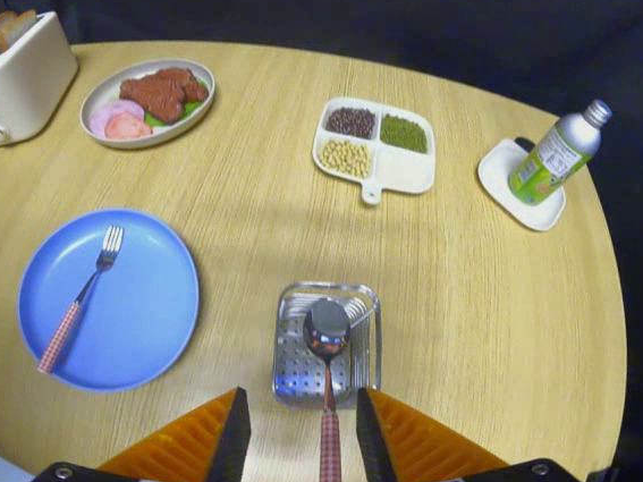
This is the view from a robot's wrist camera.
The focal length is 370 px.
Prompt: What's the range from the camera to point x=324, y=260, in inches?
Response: 14.9 in

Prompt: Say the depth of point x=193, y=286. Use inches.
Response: 12.9 in

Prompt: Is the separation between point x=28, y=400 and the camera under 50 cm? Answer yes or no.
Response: yes

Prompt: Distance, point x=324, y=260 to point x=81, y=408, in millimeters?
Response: 304 mm

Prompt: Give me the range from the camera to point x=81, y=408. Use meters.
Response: 0.265 m

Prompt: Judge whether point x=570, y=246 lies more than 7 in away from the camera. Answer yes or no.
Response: yes

